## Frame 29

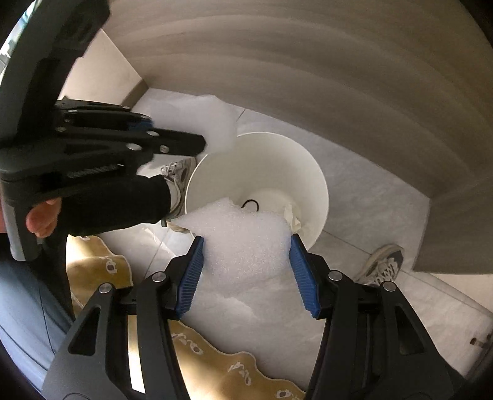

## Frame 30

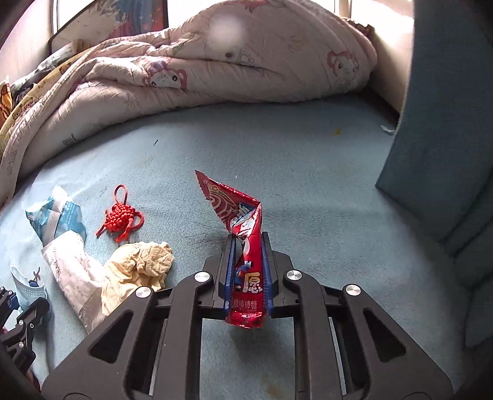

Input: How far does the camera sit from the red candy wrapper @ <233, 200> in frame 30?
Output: About 134 mm from the camera.
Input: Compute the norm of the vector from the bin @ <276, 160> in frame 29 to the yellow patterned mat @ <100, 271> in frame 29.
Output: Estimated: 549 mm.
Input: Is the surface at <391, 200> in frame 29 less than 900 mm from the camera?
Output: yes
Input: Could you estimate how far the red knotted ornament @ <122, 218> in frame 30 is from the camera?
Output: It's roughly 159 mm from the lens.
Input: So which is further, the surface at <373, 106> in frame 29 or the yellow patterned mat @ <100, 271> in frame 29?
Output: the yellow patterned mat @ <100, 271> in frame 29
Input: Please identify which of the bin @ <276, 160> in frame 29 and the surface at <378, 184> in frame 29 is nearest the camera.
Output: The bin @ <276, 160> in frame 29 is nearer the lens.
